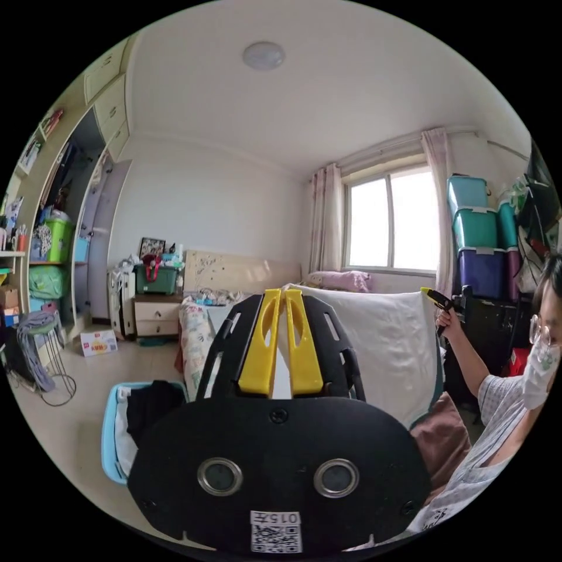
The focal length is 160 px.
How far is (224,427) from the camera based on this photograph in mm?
41

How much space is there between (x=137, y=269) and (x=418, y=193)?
4381mm

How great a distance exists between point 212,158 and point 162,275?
2.379 meters

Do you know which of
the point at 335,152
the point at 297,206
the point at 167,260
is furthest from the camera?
the point at 297,206

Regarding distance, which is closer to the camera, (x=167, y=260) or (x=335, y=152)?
(x=167, y=260)

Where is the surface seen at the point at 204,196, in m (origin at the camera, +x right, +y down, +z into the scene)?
(-1.406, -1.616, 2.467)

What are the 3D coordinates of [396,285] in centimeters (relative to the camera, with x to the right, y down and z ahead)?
(166.6, -3.0, 207.7)

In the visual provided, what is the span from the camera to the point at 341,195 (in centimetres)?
294.3

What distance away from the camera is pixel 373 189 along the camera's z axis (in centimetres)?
261.2

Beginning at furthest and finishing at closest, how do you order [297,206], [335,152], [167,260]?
1. [297,206]
2. [335,152]
3. [167,260]

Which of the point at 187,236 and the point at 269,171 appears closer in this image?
the point at 187,236

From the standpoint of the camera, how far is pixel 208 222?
258.0 centimetres

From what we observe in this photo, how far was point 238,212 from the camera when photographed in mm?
2872

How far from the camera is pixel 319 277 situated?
2.582 m

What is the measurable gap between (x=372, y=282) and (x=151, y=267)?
10.564ft

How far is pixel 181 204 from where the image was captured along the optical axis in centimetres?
226.1

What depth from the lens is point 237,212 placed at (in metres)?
2.866

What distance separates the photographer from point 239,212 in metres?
2.879

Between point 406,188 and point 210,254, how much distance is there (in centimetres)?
360.2

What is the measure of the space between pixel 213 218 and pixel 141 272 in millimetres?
1523

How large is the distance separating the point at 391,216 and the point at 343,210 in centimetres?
103.7

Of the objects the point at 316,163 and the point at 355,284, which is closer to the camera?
the point at 355,284

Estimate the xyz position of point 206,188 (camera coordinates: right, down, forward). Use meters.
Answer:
(-1.376, -1.791, 2.470)
